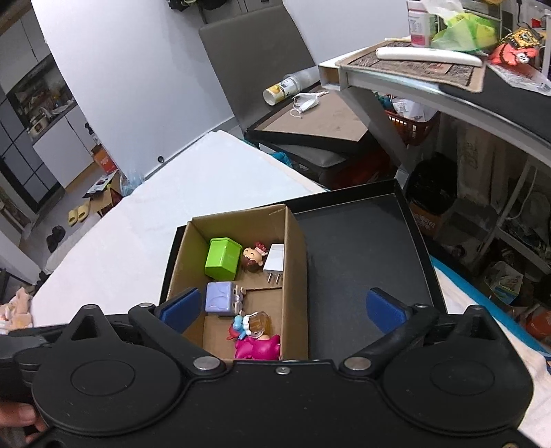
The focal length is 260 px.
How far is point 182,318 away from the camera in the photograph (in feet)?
0.345

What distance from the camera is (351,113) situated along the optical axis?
2.231 feet

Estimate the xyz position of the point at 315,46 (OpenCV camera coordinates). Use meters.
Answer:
(0.126, -0.724, 0.829)

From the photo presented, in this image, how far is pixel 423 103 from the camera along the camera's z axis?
256 mm

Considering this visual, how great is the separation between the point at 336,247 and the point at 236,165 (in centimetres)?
34.8

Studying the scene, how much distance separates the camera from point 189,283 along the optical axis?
34.3 centimetres

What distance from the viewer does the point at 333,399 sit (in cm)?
4.5

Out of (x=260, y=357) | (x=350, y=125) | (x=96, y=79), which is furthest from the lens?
(x=96, y=79)

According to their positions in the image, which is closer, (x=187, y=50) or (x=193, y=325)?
(x=193, y=325)

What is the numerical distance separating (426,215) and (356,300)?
0.520 metres

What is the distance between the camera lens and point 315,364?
0.057 meters

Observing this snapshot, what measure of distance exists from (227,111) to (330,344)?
1756 millimetres

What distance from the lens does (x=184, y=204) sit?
57.5 cm

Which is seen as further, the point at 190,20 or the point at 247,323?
the point at 190,20

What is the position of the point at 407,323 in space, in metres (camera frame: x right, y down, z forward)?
(0.041, 0.032, 0.074)

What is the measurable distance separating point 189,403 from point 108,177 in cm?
187.1

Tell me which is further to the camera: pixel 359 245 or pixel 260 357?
pixel 359 245

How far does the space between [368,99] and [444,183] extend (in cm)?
48.3

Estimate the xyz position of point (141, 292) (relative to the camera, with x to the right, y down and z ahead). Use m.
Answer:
(-0.285, 0.128, 0.448)

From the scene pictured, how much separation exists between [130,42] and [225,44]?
2.950 feet

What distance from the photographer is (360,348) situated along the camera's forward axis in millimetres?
299

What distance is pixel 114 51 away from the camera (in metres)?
0.974

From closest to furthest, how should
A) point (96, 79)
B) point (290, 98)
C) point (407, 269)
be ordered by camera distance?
point (407, 269)
point (290, 98)
point (96, 79)
